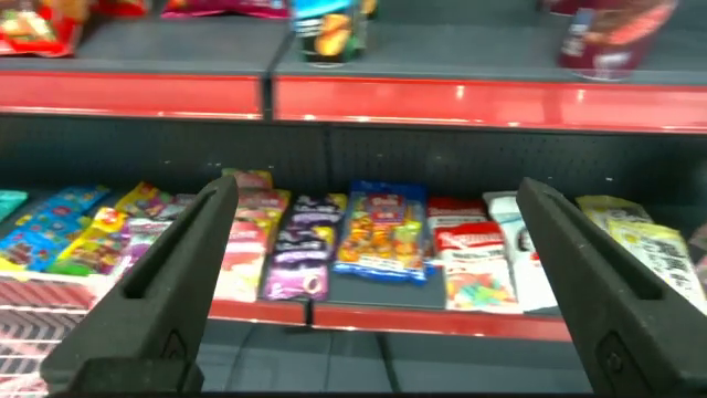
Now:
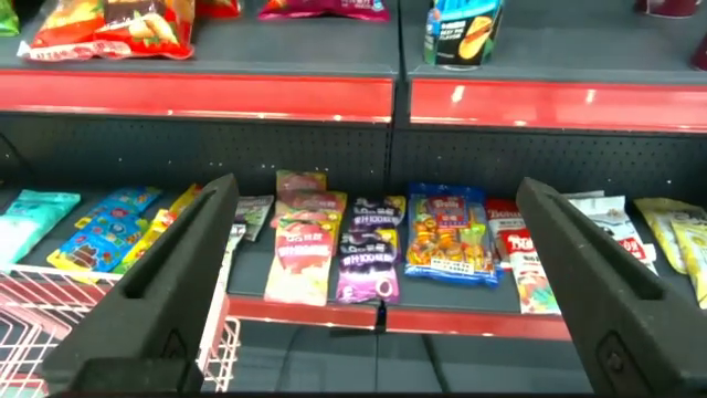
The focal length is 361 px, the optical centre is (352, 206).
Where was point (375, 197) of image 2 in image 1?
[317, 195]
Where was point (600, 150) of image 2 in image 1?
[537, 148]
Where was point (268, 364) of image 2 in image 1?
[223, 361]
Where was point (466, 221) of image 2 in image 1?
[401, 219]
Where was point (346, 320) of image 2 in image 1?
[277, 316]
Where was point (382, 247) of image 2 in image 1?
[317, 244]
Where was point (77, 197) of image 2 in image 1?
[24, 195]
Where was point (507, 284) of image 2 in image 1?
[436, 281]
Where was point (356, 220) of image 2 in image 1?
[295, 218]
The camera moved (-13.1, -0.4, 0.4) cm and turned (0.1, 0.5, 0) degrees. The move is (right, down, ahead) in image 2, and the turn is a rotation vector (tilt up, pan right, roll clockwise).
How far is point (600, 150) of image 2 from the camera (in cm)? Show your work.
Same point in image 1: (537, 148)
Lens distortion: small
With the camera's turn undone = (537, 148) rotated by (-0.1, -0.5, 0) degrees = (533, 149)
Disparity in x = 533 - 600 = -67 px
Pixels from centre = 533 - 352 = 181 px
Depth = (focal length * move right - pixels from centre * move ahead) / disparity = (361 * (-13.1) - 181 * 0.4) / (-67) = (-4729.1 - 72.4) / (-67) = -4801.5 / (-67) = 71.7 cm
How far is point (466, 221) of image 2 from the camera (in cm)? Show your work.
Same point in image 1: (401, 219)
Lens distortion: small
With the camera's turn undone = (401, 219) rotated by (-0.1, -0.5, 0) degrees = (398, 220)
Disparity in x = 398 - 466 = -68 px
Pixels from centre = 398 - 352 = 46 px
Depth = (focal length * move right - pixels from centre * move ahead) / disparity = (361 * (-13.1) - 46 * 0.4) / (-68) = (-4729.1 - 18.4) / (-68) = -4747.5 / (-68) = 69.8 cm
